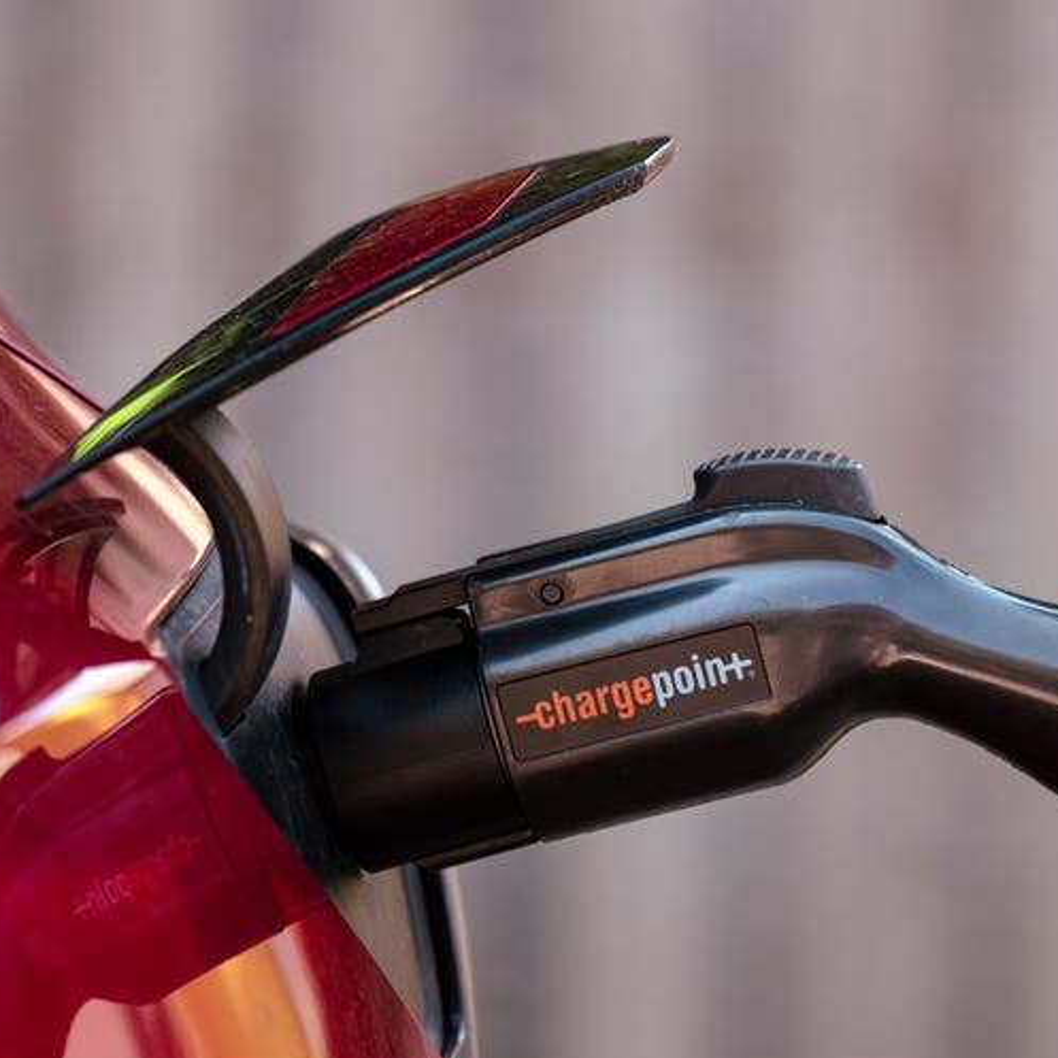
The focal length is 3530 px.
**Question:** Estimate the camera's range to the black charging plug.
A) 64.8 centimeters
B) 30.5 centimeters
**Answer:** A) 64.8 centimeters

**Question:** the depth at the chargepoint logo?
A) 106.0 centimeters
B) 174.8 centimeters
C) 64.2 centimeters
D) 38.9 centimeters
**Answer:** C) 64.2 centimeters

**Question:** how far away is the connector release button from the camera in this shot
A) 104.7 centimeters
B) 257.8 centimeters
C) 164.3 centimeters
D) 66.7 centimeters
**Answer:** D) 66.7 centimeters

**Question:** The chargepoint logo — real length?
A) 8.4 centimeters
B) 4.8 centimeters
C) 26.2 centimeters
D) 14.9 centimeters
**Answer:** B) 4.8 centimeters

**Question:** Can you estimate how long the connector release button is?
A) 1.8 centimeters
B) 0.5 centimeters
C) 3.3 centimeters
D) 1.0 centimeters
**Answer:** C) 3.3 centimeters

